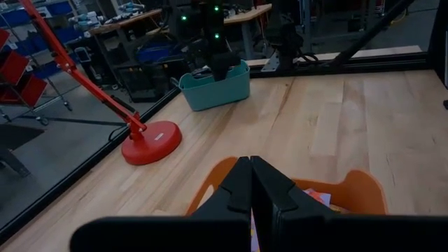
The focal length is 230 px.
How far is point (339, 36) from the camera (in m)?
2.577
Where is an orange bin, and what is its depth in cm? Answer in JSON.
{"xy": [357, 193], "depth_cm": 26.8}
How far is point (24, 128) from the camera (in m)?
3.373
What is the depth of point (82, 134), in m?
2.755
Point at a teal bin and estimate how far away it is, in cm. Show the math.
Position in the image: (207, 93)
Endpoints: (183, 94), (249, 78)
Apparent size = sqrt((249 - 183)^2 + (94 - 78)^2) = 68 px
Physical size ≈ 18.4 cm
Depth = focal length * physical size / apparent size = 230 * 18.4 / 68 = 62.2 cm
